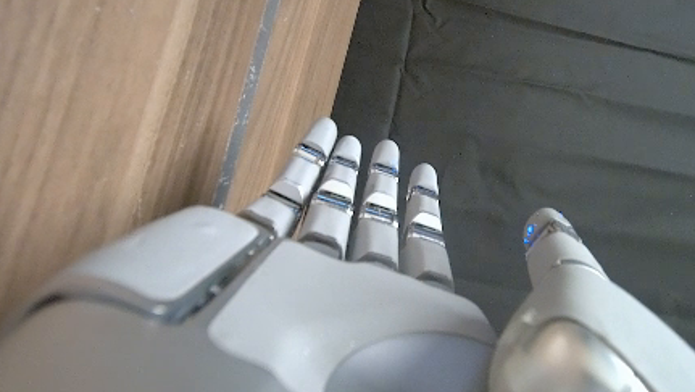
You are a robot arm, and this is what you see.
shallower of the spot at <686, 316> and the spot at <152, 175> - the spot at <152, 175>
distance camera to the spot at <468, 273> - 52.4 cm
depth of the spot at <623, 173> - 48.6 cm
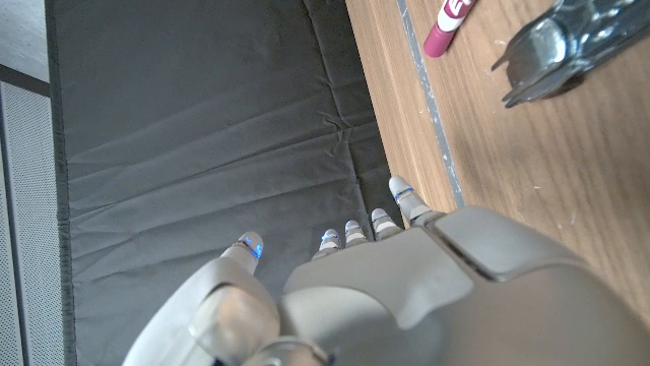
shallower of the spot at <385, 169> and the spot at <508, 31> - the spot at <508, 31>
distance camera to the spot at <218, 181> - 56.6 cm
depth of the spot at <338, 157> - 54.4 cm
